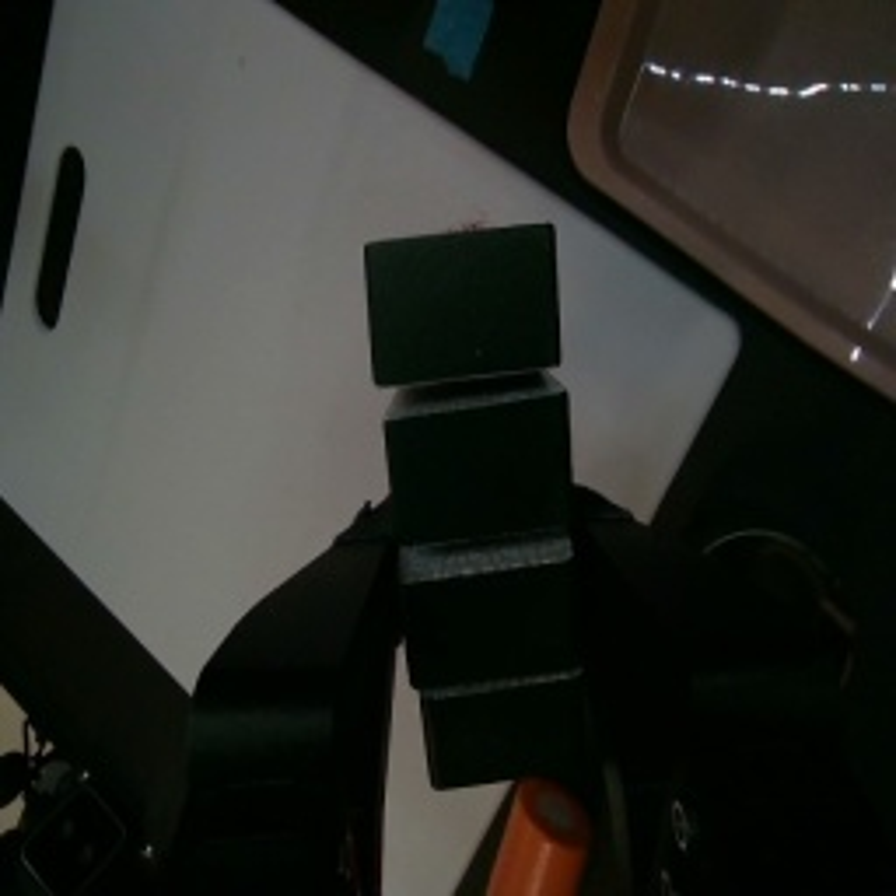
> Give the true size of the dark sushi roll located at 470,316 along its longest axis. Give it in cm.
Roughly 3.5 centimetres.
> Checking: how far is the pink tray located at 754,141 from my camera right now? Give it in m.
Depth: 0.194 metres.
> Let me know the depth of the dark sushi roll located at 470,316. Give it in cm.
Close to 10.1 centimetres.
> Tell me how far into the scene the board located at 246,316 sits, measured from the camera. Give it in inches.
Its depth is about 11.0 inches.
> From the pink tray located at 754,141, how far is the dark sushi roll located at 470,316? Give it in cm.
15.4 centimetres or so.
